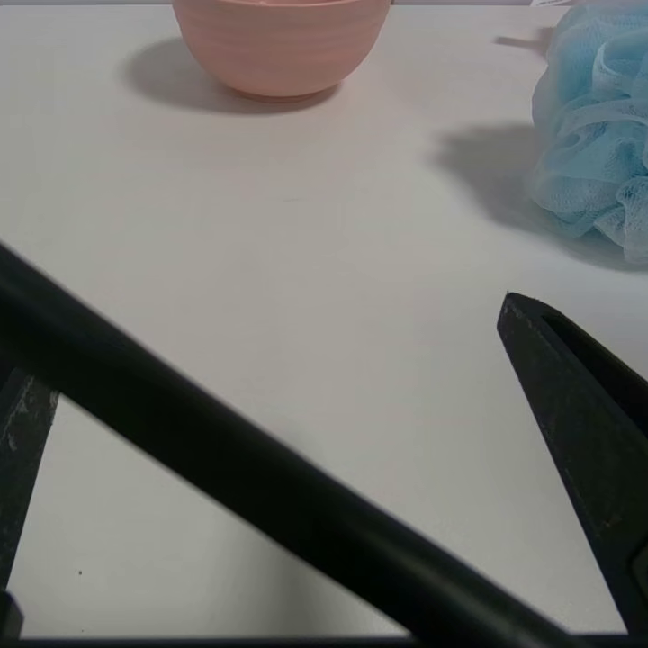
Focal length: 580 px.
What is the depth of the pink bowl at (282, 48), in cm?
36.3
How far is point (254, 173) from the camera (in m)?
0.332
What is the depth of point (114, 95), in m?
0.405
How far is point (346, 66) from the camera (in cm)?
36.4
